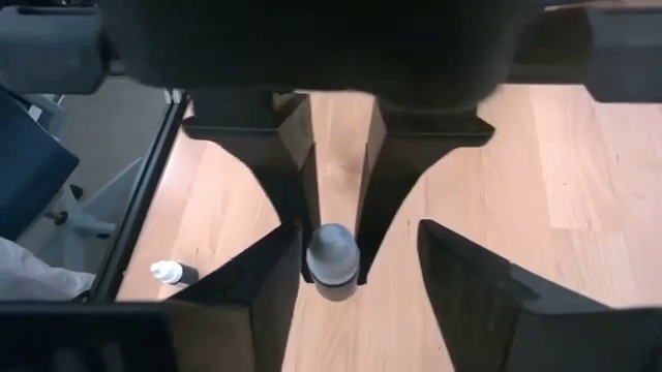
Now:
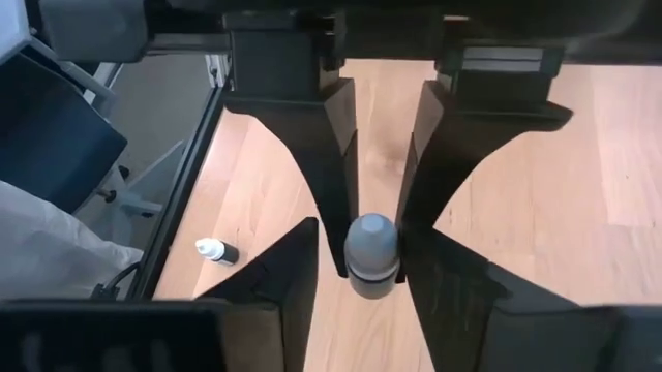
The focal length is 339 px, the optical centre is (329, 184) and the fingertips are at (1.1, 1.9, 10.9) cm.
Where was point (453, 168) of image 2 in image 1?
[399, 181]
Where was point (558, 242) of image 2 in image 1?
[509, 245]
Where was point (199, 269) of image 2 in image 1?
[156, 293]
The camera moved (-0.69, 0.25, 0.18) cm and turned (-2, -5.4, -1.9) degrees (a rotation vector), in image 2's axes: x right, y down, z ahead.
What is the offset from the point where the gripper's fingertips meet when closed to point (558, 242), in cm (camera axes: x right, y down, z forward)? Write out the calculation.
Match in image 1: (509, 245)
Lens distortion: small
Without the rotation = (509, 245) rotated by (2, 5.4, 1.9) degrees = (549, 243)
Parallax in x = 549 - 558 = -9 px, too small to triangulate
Depth ~ 24.3 cm
Right of the camera = (x - centre x) * depth / focal length = (558 - 329) * 24.3 / 339 = 16.4 cm
Down from the camera = (y - centre y) * depth / focal length = (242 - 184) * 24.3 / 339 = 4.2 cm
Offset = (right, down, depth) - fingertips = (16.4, 4.2, 24.3) - (1.1, 1.9, 10.9) = (15.3, 2.3, 13.4) cm
Between the fingers? no
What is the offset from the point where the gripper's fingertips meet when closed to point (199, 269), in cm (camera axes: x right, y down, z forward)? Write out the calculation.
Match in image 1: (156, 293)
Lens distortion: small
Without the rotation = (156, 293) rotated by (2, 5.4, 1.9) degrees = (193, 271)
Parallax in x = 193 - 199 = -6 px, too small to triangulate
Depth ~ 32.6 cm
Right of the camera ~ -12.7 cm
Down from the camera ~ 8.2 cm
Offset = (right, down, depth) - fingertips = (-12.7, 8.2, 32.6) - (1.1, 1.9, 10.9) = (-13.8, 6.3, 21.7) cm
Between the fingers? no
